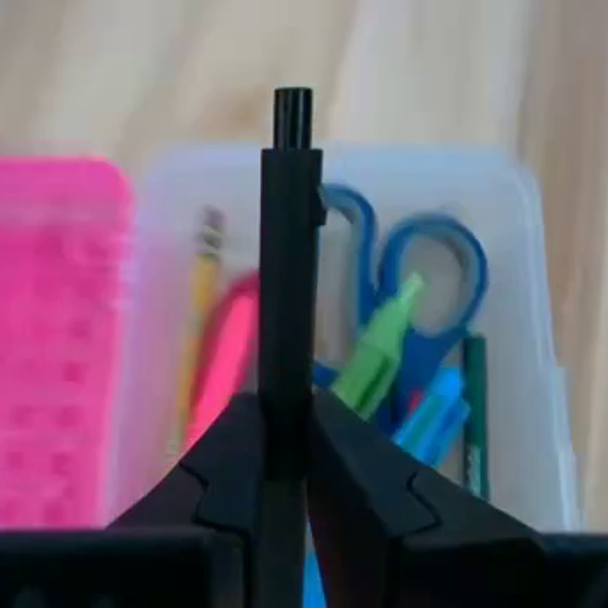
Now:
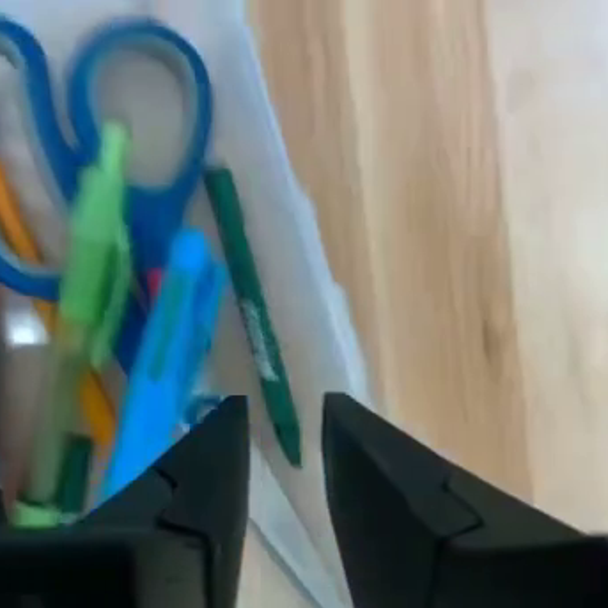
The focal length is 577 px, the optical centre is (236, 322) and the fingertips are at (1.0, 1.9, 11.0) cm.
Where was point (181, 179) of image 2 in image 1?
[449, 333]
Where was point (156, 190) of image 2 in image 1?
[428, 335]
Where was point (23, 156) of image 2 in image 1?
[336, 285]
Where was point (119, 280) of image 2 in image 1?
[383, 387]
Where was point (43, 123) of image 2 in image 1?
[361, 266]
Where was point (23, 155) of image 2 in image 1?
[337, 284]
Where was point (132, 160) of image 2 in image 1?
[413, 310]
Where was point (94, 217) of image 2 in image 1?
[382, 332]
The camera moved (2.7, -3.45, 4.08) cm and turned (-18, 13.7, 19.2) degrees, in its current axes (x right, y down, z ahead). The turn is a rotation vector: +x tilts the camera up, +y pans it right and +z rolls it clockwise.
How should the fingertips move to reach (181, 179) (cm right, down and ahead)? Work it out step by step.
Match in image 1: (449, 333)
Lens distortion: small
Corrected for the turn = (449, 333) rotated by (18, -13.7, -19.2) degrees = (273, 104)
Shift in x = 273 - 181 = 92 px
Pixels from centre = 273 - 236 = 37 px
Depth = (focal length × move right - pixels from centre × move ahead) / shift = (577 × 2.7 - 37 × 4.08) / 92 = (1557.9 - 150.96) / 92 = 1406.94 / 92 = 15.3 cm
Right of the camera = (x - centre x) × depth / focal length = (181 - 236) × 15.3 / 577 = -1.5 cm
Down from the camera = (y - centre y) × depth / focal length = (179 - 322) × 15.3 / 577 = -3.8 cm
From the fingertips = (right, down, depth) - fingertips = (-1.5, -3.8, 15.3) - (1.0, 1.9, 11.0) = (-2.5, -5.7, 4.3) cm
Between the fingers? no
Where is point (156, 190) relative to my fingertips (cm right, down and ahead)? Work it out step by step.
Match in image 1: (428, 335)
Lens distortion: small
Corrected for the turn = (428, 335) rotated by (18, -13.7, -19.2) degrees = (254, 112)
Shift in x = 254 - 156 = 98 px
Pixels from centre = 254 - 236 = 18 px
Depth = (focal length × move right - pixels from centre × move ahead) / shift = (577 × 2.7 - 18 × 4.08) / 98 = (1557.9 - 73.44) / 98 = 1484.46 / 98 = 15.1 cm
Right of the camera = (x - centre x) × depth / focal length = (156 - 236) × 15.1 / 577 = -2.1 cm
Down from the camera = (y - centre y) × depth / focal length = (190 - 322) × 15.1 / 577 = -3.5 cm
From the fingertips = (right, down, depth) - fingertips = (-2.1, -3.5, 15.1) - (1.0, 1.9, 11.0) = (-3.1, -5.4, 4.1) cm
Between the fingers? no
